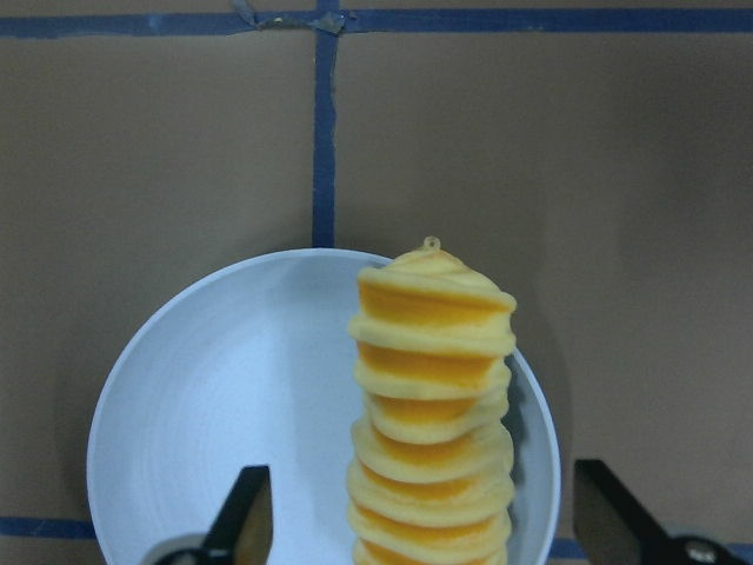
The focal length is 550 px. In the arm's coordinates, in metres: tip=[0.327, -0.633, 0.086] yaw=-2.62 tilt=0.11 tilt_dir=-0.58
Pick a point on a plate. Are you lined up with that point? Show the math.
Plate: at (233, 379)
Going straight down, the gripper lands at: (417, 439)
Gap right in the image ≈ -0.085 m
Gap up in the image ≈ 0.013 m
Image right, in the arm's axes = (cos(yaw), sin(yaw)) = (cos(-2.62), sin(-2.62)) = (-0.867, -0.498)
Image up, in the arm's axes = (-sin(yaw), cos(yaw)) = (0.498, -0.867)
Move = gap right * image right + gap up * image up = -0.085 * (-0.867, -0.498) + 0.013 * (0.498, -0.867) = (0.080, 0.031) m
New position = tip + move = (0.327, -0.633) + (0.080, 0.031) = (0.407, -0.602) m
Length of the move = sqrt(0.080^2 + 0.031^2) = 0.086 m
Lined up (within 0.02 m)? 0.086 >= 0.02, so no
